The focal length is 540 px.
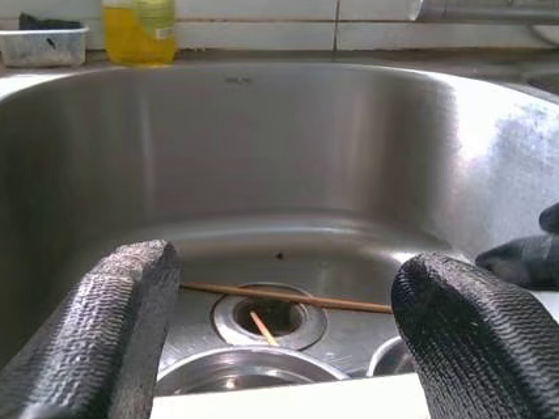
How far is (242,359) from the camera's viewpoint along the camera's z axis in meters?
0.41

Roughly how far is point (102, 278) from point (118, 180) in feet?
1.51

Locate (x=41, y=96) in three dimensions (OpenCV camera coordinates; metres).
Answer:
(-0.196, -0.093, 0.430)

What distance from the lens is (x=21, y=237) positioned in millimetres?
386

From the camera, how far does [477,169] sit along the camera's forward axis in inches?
20.09

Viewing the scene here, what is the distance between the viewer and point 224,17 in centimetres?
57.4

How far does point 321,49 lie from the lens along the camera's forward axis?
612mm

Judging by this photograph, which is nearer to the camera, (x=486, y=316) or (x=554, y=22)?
(x=486, y=316)

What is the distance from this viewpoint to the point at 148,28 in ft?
1.62

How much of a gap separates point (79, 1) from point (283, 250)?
13.21 inches

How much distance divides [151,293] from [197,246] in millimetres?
491

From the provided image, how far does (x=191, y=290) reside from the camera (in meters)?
0.53

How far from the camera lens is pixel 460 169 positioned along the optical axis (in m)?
0.53

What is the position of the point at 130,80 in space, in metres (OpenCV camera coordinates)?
(-0.142, -0.122, 0.502)

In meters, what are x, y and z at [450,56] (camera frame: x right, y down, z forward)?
(0.192, -0.171, 0.612)

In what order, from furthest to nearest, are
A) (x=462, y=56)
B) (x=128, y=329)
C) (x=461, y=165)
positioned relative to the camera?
(x=462, y=56), (x=461, y=165), (x=128, y=329)

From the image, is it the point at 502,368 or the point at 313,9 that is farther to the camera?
the point at 313,9

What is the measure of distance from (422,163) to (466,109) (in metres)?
0.07

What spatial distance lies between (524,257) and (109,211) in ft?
1.24

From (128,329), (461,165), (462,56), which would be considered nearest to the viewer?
(128,329)

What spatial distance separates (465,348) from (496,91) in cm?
46.1

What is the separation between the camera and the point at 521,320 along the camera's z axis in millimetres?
72

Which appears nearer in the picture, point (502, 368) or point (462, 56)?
point (502, 368)
